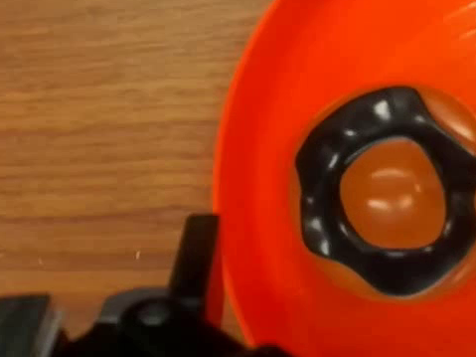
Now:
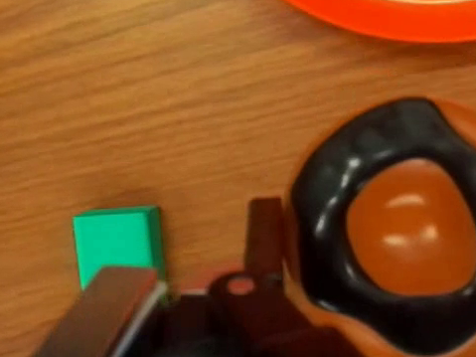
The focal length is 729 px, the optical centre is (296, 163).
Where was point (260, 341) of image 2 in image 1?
on the gripper
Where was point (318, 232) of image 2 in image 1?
moved
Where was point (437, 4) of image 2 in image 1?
out of view
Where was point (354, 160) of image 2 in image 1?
moved
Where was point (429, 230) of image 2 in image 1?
moved
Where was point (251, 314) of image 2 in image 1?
on the gripper
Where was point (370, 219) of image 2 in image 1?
moved
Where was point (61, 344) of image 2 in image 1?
on the gripper
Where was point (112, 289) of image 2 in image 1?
on the gripper
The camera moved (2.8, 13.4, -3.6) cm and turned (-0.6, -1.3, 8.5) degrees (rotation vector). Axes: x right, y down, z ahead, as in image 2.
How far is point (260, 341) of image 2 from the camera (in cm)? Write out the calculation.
Same point in image 1: it moves with the camera, so can't triangulate
Depth ~ 10.2 cm
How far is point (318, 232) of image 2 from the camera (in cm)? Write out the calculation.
Same point in image 1: it moved, so can't triangulate
Depth ~ 16.1 cm
